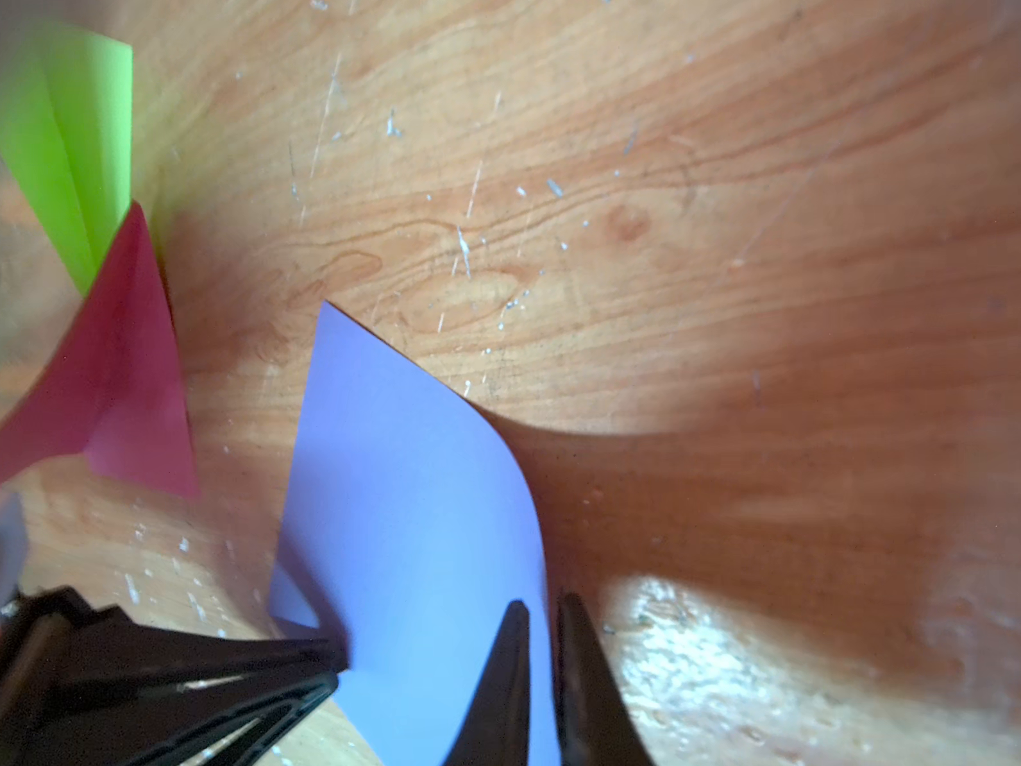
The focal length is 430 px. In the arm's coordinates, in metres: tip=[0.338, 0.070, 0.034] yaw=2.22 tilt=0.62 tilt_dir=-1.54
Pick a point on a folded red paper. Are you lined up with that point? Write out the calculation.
Folded red paper: pixel (119, 374)
Spot straight below the gripper: (587, 573)
Error right in the image ≈ -0.296 m
Error up in the image ≈ 0.031 m
Image right, in the arm's axes = (cos(yaw), sin(yaw)) = (cos(2.22), sin(2.22)) = (-0.605, 0.797)
Image up, in the arm's axes = (-sin(yaw), cos(yaw)) = (-0.797, -0.605)
Move = error right × image right + error up × image up = -0.296 × (-0.605, 0.797) + 0.031 × (-0.797, -0.605) = (0.154, -0.255) m
Target = tip + move = (0.338, 0.070) + (0.154, -0.255) = (0.492, -0.185) m
Length of the move = √(0.154² + (-0.255)²) = 0.298 m
Lined up (within 0.02 m)? 0.298 ≥ 0.02, so no
